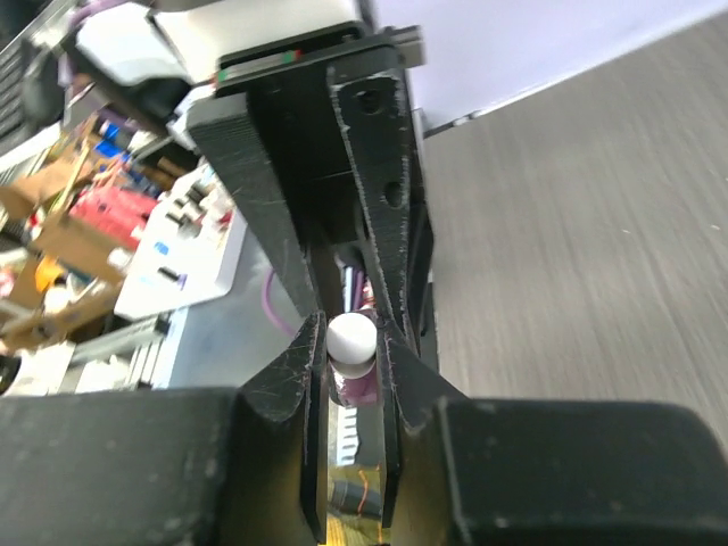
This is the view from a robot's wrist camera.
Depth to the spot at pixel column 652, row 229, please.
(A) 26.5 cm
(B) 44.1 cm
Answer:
(B)
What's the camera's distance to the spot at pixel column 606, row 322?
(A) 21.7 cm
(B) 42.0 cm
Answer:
(B)
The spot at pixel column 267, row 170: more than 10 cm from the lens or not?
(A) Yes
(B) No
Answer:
(A)
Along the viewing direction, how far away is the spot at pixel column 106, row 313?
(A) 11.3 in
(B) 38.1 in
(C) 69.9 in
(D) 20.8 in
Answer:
(B)
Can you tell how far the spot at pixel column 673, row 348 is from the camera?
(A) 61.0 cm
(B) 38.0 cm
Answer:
(B)
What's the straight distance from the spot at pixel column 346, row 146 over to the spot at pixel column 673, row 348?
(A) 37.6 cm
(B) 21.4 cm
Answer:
(A)
